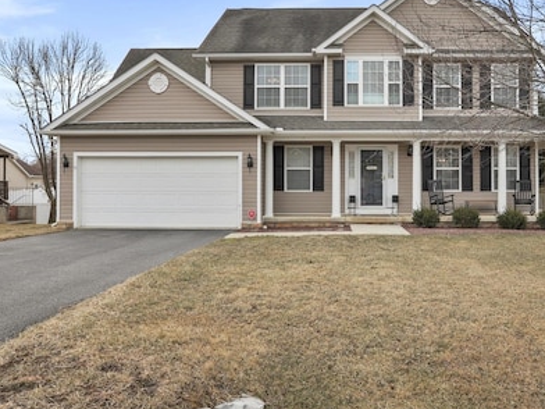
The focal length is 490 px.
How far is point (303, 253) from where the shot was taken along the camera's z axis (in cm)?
962

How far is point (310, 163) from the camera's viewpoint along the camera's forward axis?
15929 millimetres

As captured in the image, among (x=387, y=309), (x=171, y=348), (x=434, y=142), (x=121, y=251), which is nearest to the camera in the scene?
(x=171, y=348)

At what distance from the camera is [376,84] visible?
1541 cm

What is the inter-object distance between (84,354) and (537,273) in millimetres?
6659

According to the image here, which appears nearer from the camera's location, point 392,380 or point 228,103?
point 392,380

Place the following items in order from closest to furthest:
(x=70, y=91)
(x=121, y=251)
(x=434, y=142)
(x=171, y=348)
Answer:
1. (x=171, y=348)
2. (x=121, y=251)
3. (x=434, y=142)
4. (x=70, y=91)

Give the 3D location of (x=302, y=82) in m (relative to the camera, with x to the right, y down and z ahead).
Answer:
(1.02, -4.11, 16.13)

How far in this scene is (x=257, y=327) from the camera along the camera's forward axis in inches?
208

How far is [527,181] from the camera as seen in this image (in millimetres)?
15263

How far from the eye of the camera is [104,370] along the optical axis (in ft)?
13.7

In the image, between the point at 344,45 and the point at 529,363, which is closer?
the point at 529,363

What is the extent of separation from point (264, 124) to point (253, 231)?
3.24 m

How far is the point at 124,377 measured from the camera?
13.3 ft

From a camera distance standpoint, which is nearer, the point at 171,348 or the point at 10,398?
the point at 10,398

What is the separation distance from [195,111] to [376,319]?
1051cm

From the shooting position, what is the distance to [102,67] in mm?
23496

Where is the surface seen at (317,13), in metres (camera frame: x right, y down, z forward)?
(1.73, -7.31, 17.99)

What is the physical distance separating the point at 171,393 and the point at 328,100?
1291 centimetres

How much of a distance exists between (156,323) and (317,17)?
1510cm

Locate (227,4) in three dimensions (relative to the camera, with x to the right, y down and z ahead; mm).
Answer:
(-1769, -7905, 18973)

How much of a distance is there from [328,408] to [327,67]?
1327cm

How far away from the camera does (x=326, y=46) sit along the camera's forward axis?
1515cm
